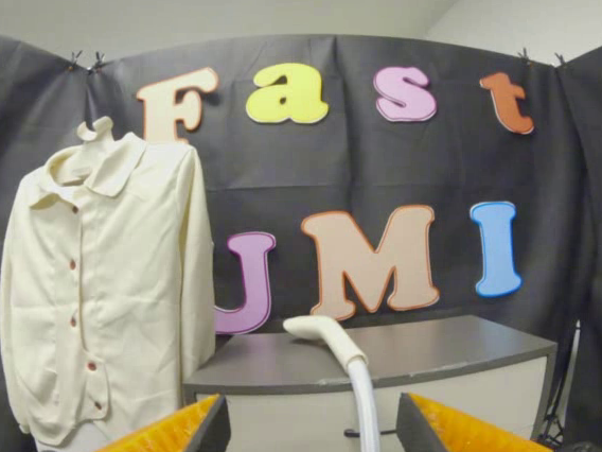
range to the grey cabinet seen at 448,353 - 0.427 metres
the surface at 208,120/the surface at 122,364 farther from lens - the surface at 208,120
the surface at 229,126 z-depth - 0.918 metres
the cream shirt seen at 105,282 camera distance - 0.452 metres
